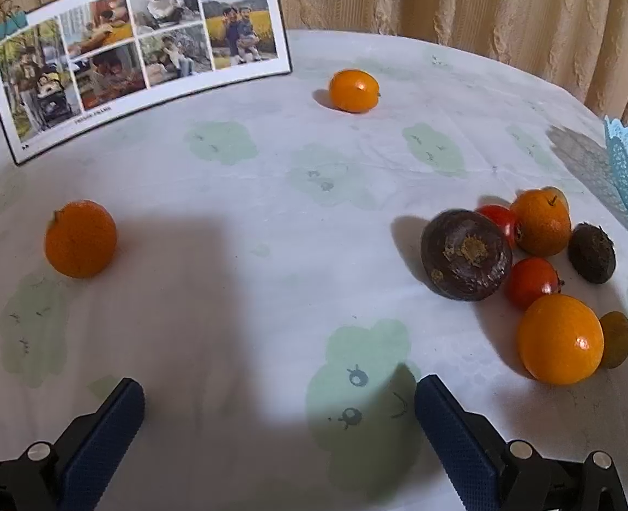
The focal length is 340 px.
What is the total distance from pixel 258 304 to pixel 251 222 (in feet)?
0.160

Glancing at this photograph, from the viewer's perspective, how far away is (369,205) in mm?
178

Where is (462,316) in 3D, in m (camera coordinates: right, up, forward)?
(0.065, -0.025, 0.135)

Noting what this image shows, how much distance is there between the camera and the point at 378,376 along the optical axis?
0.380 ft

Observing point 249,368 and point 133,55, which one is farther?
point 133,55

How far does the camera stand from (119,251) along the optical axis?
0.149m

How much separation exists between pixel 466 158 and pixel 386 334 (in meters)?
0.167

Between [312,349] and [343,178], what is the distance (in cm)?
10.8

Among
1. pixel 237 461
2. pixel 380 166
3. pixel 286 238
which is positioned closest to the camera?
pixel 237 461

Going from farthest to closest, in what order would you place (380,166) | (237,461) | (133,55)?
(133,55) > (380,166) > (237,461)

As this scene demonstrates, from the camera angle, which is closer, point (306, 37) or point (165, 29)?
point (165, 29)

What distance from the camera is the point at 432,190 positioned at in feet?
0.634

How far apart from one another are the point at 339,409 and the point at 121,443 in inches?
2.90

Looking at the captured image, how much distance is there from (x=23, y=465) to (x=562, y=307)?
7.01 inches

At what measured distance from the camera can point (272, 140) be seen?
22.0cm

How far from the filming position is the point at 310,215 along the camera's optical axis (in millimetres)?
170

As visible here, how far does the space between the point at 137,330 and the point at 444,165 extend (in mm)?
210

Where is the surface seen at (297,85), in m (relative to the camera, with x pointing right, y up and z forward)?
(-0.012, 0.163, 0.293)

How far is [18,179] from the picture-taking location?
0.196 metres

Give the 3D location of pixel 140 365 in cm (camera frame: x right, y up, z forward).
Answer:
(-6.6, -4.2, 11.2)

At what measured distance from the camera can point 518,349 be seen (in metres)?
0.117

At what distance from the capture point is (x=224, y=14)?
0.835ft

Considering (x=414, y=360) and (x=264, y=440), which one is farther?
(x=414, y=360)
